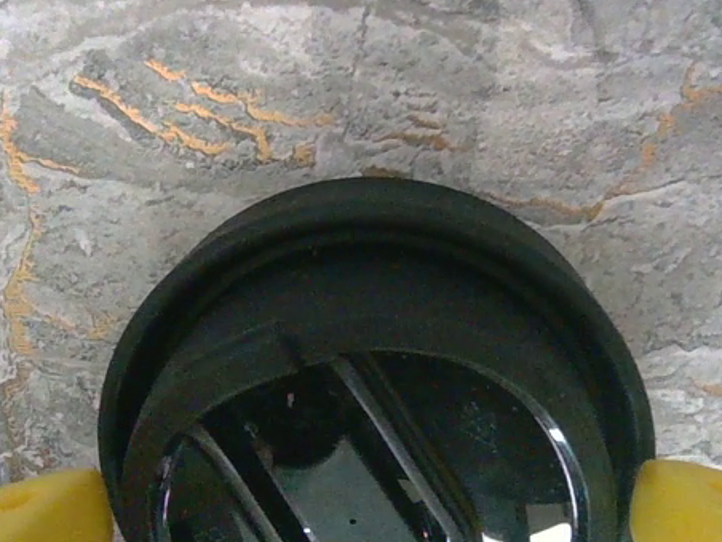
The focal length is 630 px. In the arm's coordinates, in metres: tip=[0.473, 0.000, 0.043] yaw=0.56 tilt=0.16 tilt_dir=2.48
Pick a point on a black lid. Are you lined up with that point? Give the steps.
Black lid: pixel (371, 434)
Where the gripper would land: (371, 494)
Gap right in the image ≈ 0.001 m
Gap up in the image ≈ 0.016 m
Image right, in the arm's axes = (cos(yaw), sin(yaw)) = (cos(0.56), sin(0.56)) = (0.847, 0.531)
Image up, in the arm's axes = (-sin(yaw), cos(yaw)) = (-0.531, 0.847)
Move = gap right * image right + gap up * image up = 0.001 * (0.847, 0.531) + 0.016 * (-0.531, 0.847) = (-0.008, 0.014) m
New position = tip + move = (0.473, 0.000) + (-0.008, 0.014) = (0.465, 0.014) m
Distance to move = sqrt((-0.008)^2 + 0.014^2) = 0.016 m
Lined up (within 0.02 m)? 0.016 < 0.02, so yes
